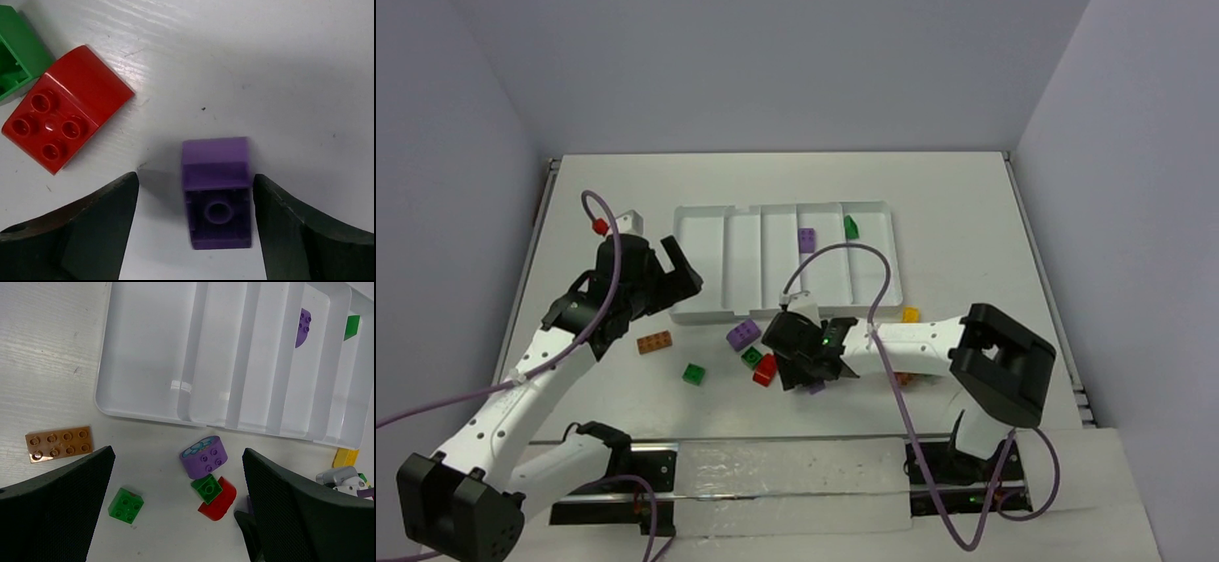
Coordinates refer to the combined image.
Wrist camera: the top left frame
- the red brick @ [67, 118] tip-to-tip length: 2 in.
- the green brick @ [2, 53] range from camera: 4 in.
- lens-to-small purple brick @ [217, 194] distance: 5 in.
